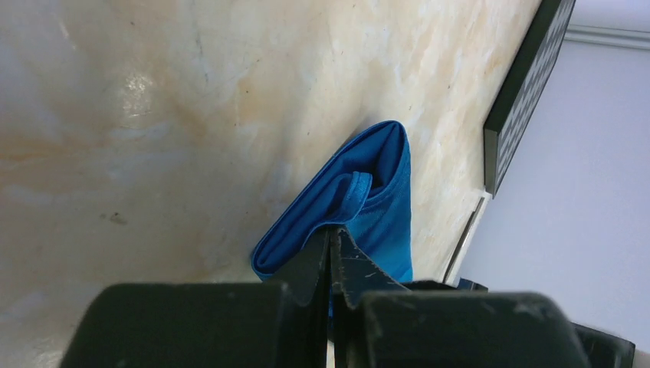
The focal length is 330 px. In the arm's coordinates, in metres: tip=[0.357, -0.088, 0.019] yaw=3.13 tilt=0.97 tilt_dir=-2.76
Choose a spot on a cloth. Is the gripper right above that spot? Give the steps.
Cloth: pixel (355, 195)
Going straight down, the gripper lands at: (317, 220)
Gap right in the picture ≈ 0.007 m
Gap up in the picture ≈ 0.017 m
Picture right, in the arm's axes = (cos(yaw), sin(yaw)) = (cos(3.13), sin(3.13)) = (-1.000, 0.012)
Picture up, in the arm's axes = (-sin(yaw), cos(yaw)) = (-0.012, -1.000)
Move = gap right · picture right + gap up · picture up = 0.007 · (-1.000, 0.012) + 0.017 · (-0.012, -1.000) = (-0.007, -0.017) m
Goal = tip + move = (0.357, -0.088) + (-0.007, -0.017) = (0.350, -0.105) m
Length of the move = √((-0.007)² + (-0.017)²) = 0.018 m
Lined up (within 0.02 m)? 0.018 < 0.02, so yes
